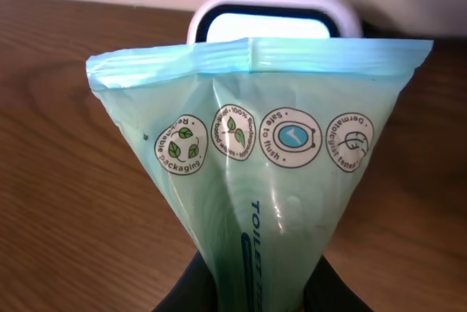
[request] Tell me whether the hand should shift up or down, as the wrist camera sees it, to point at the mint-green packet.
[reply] Up.
